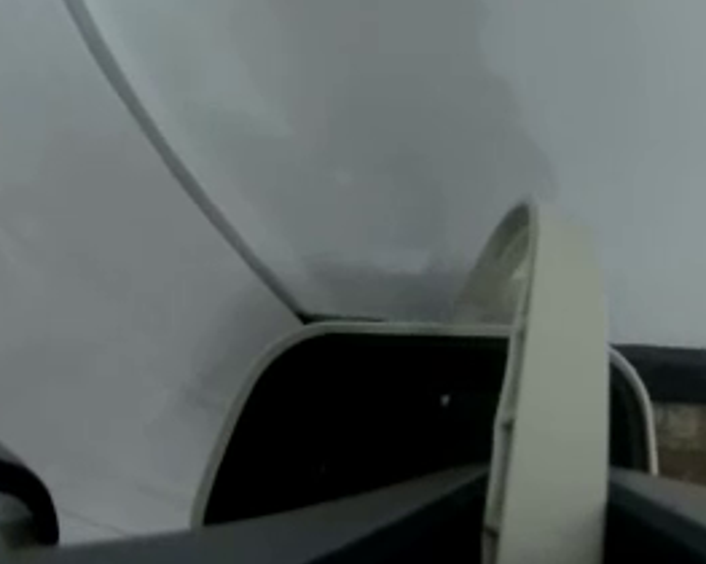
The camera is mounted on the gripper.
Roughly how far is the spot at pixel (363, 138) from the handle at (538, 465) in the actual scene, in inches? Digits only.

7.8

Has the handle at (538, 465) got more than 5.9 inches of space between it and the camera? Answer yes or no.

no

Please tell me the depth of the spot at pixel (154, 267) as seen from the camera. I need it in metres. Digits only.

0.323

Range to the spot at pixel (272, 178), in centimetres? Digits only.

30.1

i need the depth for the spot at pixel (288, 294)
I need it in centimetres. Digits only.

43.9

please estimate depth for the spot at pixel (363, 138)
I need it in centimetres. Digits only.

22.9

